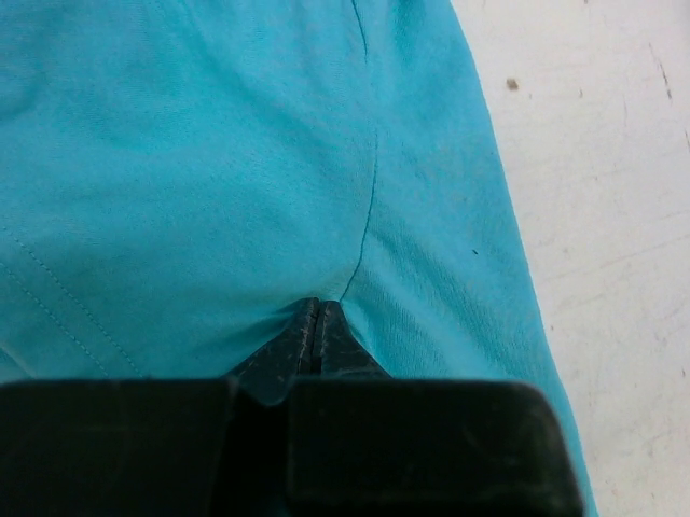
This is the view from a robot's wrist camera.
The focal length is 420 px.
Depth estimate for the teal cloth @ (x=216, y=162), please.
14.3 centimeters
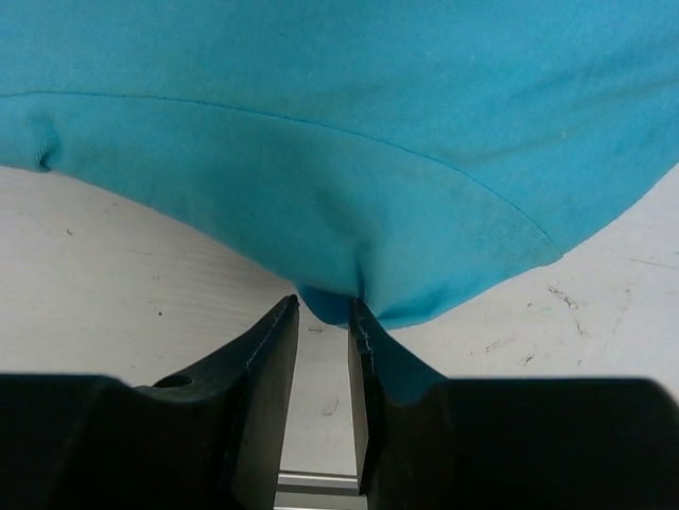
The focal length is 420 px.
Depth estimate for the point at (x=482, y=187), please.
13.5 centimeters
